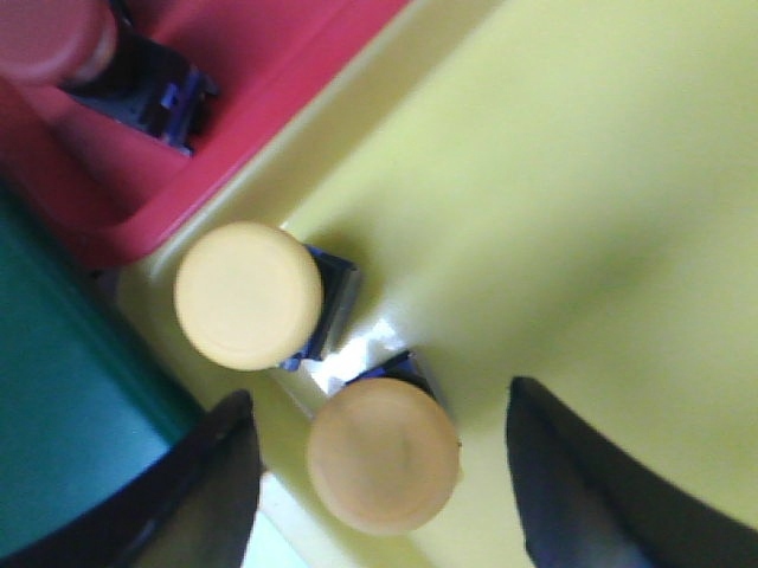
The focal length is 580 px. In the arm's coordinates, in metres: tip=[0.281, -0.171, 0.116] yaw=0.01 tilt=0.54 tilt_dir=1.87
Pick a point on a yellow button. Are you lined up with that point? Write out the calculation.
Yellow button: at (384, 453)
Where the gripper would land: (401, 419)
Error right in the picture ≈ -0.004 m
Error up in the picture ≈ -0.008 m
Picture right, in the arm's axes = (cos(yaw), sin(yaw)) = (cos(0.01), sin(0.01)) = (1.000, 0.010)
Picture up, in the arm's axes = (-sin(yaw), cos(yaw)) = (-0.010, 1.000)
Move = error right × picture right + error up × picture up = -0.004 × (1.000, 0.010) + (-0.008) × (-0.010, 1.000) = (-0.004, -0.008) m
New position = tip + move = (0.281, -0.171) + (-0.004, -0.008) = (0.277, -0.179) m
Distance to move = √((-0.004)² + (-0.008)²) = 0.009 m
Lined up (within 0.02 m)? 0.009 < 0.02, so yes
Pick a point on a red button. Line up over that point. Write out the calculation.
Red button: at (46, 38)
Where the gripper would land: (401, 419)
Error right in the picture ≈ -0.089 m
Error up in the picture ≈ 0.100 m
Picture right, in the arm's axes = (cos(yaw), sin(yaw)) = (cos(0.01), sin(0.01)) = (1.000, 0.010)
Picture up, in the arm's axes = (-sin(yaw), cos(yaw)) = (-0.010, 1.000)
Move = error right × picture right + error up × picture up = -0.089 × (1.000, 0.010) + 0.100 × (-0.010, 1.000) = (-0.090, 0.099) m
New position = tip + move = (0.281, -0.171) + (-0.090, 0.099) = (0.191, -0.072) m
Distance to move = √((-0.090)² + 0.099²) = 0.134 m
Lined up already (within 0.02 m)? 0.134 ≥ 0.02, so no
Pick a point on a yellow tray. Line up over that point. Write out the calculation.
Yellow tray: at (569, 201)
Where the gripper would land: (401, 419)
Error right in the picture ≈ 0.053 m
Error up in the picture ≈ 0.068 m
Picture right, in the arm's axes = (cos(yaw), sin(yaw)) = (cos(0.01), sin(0.01)) = (1.000, 0.010)
Picture up, in the arm's axes = (-sin(yaw), cos(yaw)) = (-0.010, 1.000)
Move = error right × picture right + error up × picture up = 0.053 × (1.000, 0.010) + 0.068 × (-0.010, 1.000) = (0.052, 0.069) m
New position = tip + move = (0.281, -0.171) + (0.052, 0.069) = (0.333, -0.102) m
Distance to move = √(0.052² + 0.069²) = 0.086 m
Lined up already (within 0.02 m)? 0.086 ≥ 0.02, so no
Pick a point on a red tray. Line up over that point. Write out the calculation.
Red tray: at (278, 83)
Where the gripper would land: (401, 419)
Error right in the picture ≈ -0.042 m
Error up in the picture ≈ 0.106 m
Picture right, in the arm's axes = (cos(yaw), sin(yaw)) = (cos(0.01), sin(0.01)) = (1.000, 0.010)
Picture up, in the arm's axes = (-sin(yaw), cos(yaw)) = (-0.010, 1.000)
Move = error right × picture right + error up × picture up = -0.042 × (1.000, 0.010) + 0.106 × (-0.010, 1.000) = (-0.043, 0.106) m
New position = tip + move = (0.281, -0.171) + (-0.043, 0.106) = (0.238, -0.065) m
Distance to move = √((-0.043)² + 0.106²) = 0.114 m
Lined up already (within 0.02 m)? 0.114 ≥ 0.02, so no
